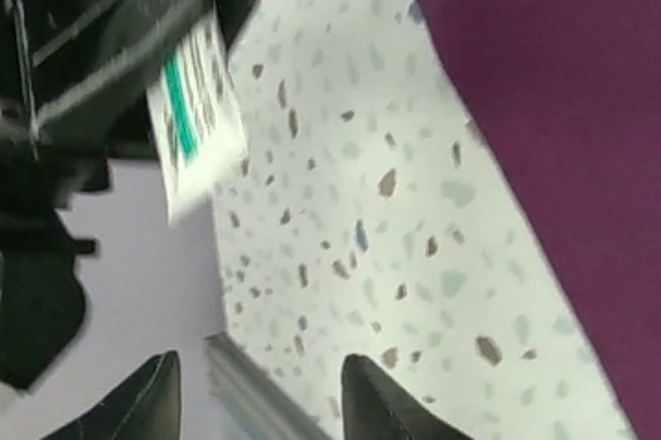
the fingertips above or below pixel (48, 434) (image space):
Above.
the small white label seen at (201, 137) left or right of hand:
Left.
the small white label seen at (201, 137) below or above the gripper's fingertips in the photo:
Above.
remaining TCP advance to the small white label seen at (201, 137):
7.4 centimetres.
